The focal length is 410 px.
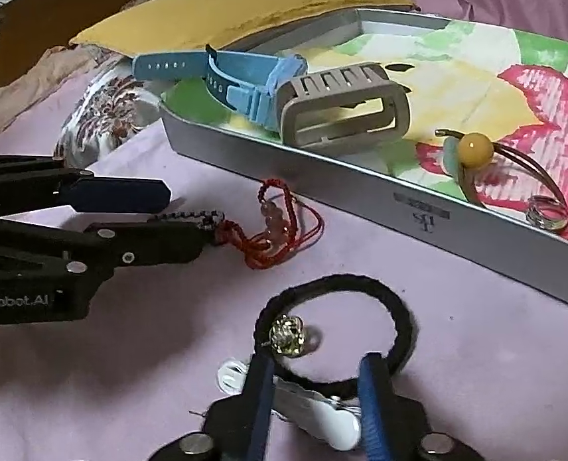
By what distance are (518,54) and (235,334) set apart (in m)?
0.309

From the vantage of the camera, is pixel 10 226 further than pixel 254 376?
Yes

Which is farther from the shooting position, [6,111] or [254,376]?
[6,111]

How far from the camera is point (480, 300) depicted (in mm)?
140

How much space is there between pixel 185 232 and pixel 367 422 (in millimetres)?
112

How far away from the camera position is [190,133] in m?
0.227

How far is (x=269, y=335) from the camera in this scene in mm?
144

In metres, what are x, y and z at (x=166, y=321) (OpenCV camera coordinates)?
(-0.049, 0.037, 0.160)

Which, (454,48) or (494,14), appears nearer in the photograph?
(454,48)

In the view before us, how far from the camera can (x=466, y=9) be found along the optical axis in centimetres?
109.4

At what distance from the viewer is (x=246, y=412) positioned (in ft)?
0.284

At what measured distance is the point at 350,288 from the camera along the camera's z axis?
6.11 inches

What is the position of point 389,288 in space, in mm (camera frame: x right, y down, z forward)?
(40, 22, 150)

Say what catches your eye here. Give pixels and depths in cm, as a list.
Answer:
- white clip (315, 413): 11.3 cm

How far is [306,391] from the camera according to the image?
12.2 centimetres

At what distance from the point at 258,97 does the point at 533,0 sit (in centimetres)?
118.0

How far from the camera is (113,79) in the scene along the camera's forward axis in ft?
2.086

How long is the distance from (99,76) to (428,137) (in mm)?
738
